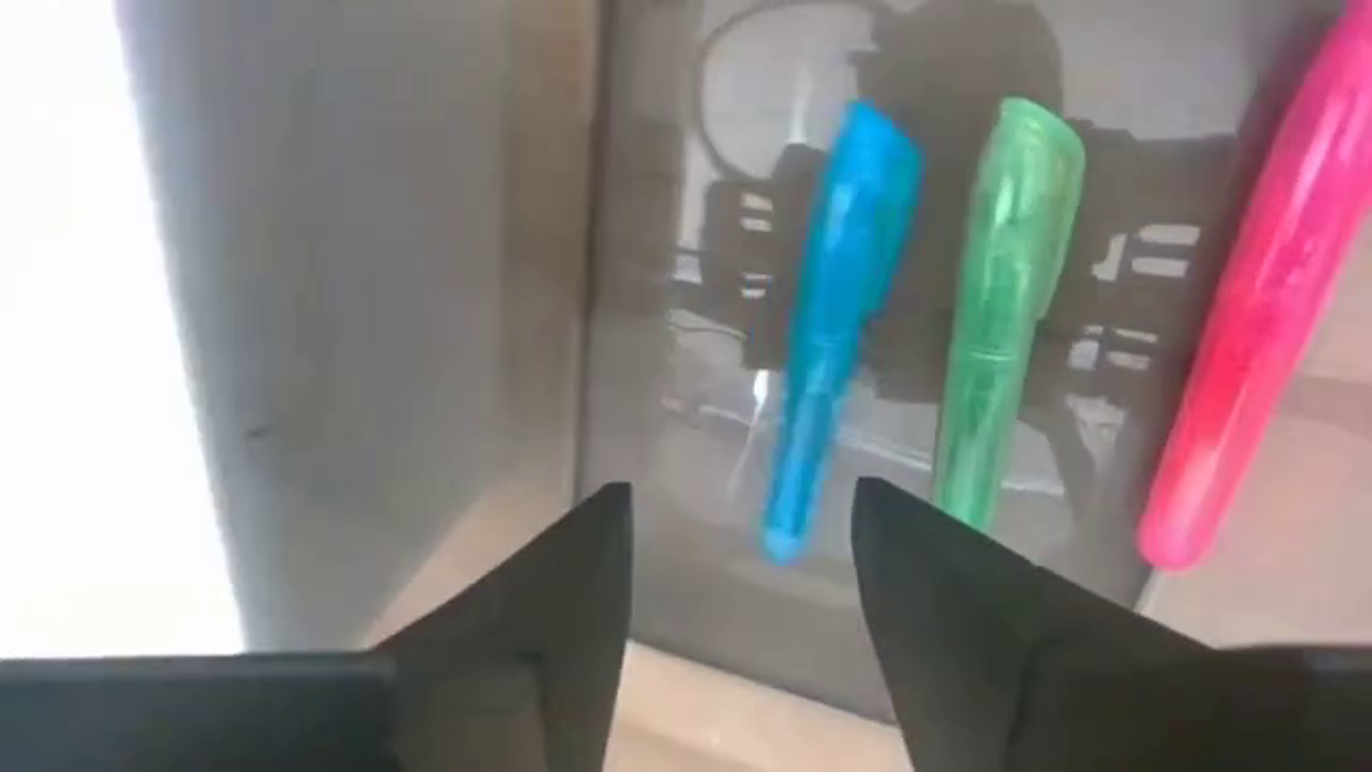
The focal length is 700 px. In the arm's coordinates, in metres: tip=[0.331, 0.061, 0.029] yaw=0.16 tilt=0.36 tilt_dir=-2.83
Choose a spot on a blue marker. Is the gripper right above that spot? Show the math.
Blue marker: at (834, 322)
Spot straight below the gripper: (789, 427)
Offset right in the picture ≈ 0.007 m
Offset up in the picture ≈ 0.022 m
Picture right, in the arm's axes = (cos(yaw), sin(yaw)) = (cos(0.16), sin(0.16)) = (0.987, 0.159)
Picture up, in the arm's axes = (-sin(yaw), cos(yaw)) = (-0.159, 0.987)
Move = offset right × picture right + offset up × picture up = 0.007 × (0.987, 0.159) + 0.022 × (-0.159, 0.987) = (0.003, 0.023) m
New position = tip + move = (0.331, 0.061) + (0.003, 0.023) = (0.334, 0.084) m
Length of the move = √(0.003² + 0.023²) = 0.023 m
Lined up (within 0.02 m)? 0.023 ≥ 0.02, so no
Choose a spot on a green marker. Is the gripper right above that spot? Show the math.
Green marker: at (1006, 303)
Spot straight below the gripper: (789, 427)
Offset right in the picture ≈ 0.034 m
Offset up in the picture ≈ 0.028 m
Picture right, in the arm's axes = (cos(yaw), sin(yaw)) = (cos(0.16), sin(0.16)) = (0.987, 0.159)
Picture up, in the arm's axes = (-sin(yaw), cos(yaw)) = (-0.159, 0.987)
Move = offset right × picture right + offset up × picture up = 0.034 × (0.987, 0.159) + 0.028 × (-0.159, 0.987) = (0.029, 0.033) m
New position = tip + move = (0.331, 0.061) + (0.029, 0.033) = (0.360, 0.094) m
Length of the move = √(0.029² + 0.033²) = 0.044 m
Lined up (within 0.02 m)? 0.044 ≥ 0.02, so no
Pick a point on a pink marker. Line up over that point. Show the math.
Pink marker: at (1255, 322)
Spot straight below the gripper: (789, 427)
Offset right in the picture ≈ 0.069 m
Offset up in the picture ≈ 0.029 m
Picture right, in the arm's axes = (cos(yaw), sin(yaw)) = (cos(0.16), sin(0.16)) = (0.987, 0.159)
Picture up, in the arm's axes = (-sin(yaw), cos(yaw)) = (-0.159, 0.987)
Move = offset right × picture right + offset up × picture up = 0.069 × (0.987, 0.159) + 0.029 × (-0.159, 0.987) = (0.063, 0.040) m
New position = tip + move = (0.331, 0.061) + (0.063, 0.040) = (0.394, 0.101) m
Length of the move = √(0.063² + 0.040²) = 0.075 m
Already lined up (within 0.02 m)? 0.075 ≥ 0.02, so no
